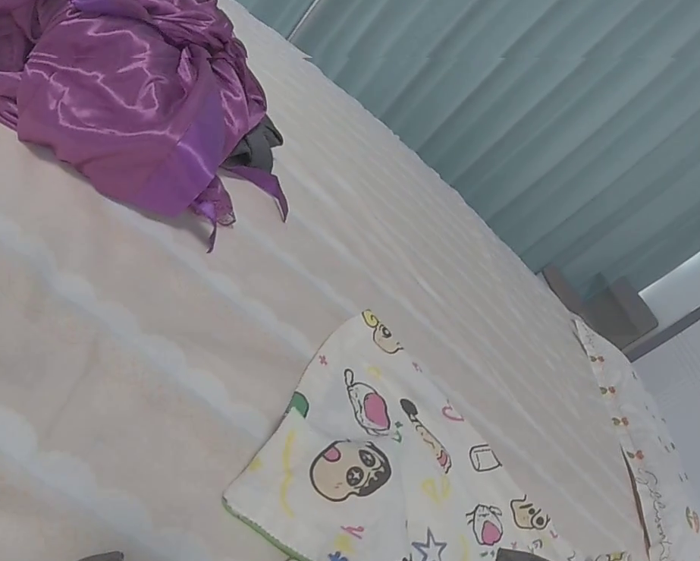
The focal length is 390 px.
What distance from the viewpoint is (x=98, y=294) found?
180 millimetres

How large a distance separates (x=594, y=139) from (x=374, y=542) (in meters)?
1.559

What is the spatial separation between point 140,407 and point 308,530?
0.325 feet

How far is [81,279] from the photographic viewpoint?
6.99 inches

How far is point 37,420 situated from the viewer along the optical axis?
12.1 cm

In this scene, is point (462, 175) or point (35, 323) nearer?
point (35, 323)

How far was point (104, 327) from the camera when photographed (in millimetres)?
170

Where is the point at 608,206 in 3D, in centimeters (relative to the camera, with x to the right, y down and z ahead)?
(100.1, -31.9, 141.4)

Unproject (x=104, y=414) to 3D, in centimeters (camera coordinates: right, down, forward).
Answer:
(-10.6, 5.4, 14.2)

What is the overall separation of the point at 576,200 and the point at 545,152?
22.6 centimetres

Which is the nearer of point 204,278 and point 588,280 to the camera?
point 204,278

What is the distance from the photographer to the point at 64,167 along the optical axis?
0.219 metres

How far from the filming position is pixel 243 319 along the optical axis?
0.790 feet

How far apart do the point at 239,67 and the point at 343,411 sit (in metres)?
0.302

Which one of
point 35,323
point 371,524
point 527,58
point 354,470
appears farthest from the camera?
point 527,58

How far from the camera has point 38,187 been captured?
7.70 inches

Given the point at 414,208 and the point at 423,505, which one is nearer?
the point at 423,505

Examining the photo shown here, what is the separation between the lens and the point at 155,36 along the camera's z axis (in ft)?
0.815

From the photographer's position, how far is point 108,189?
22.5 cm

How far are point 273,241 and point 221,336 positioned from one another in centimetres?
12.3

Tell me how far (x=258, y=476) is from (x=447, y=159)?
1416 mm

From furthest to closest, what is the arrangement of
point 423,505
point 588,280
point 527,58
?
point 588,280
point 527,58
point 423,505

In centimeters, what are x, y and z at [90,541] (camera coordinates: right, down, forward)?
(-9.6, 9.3, 10.4)
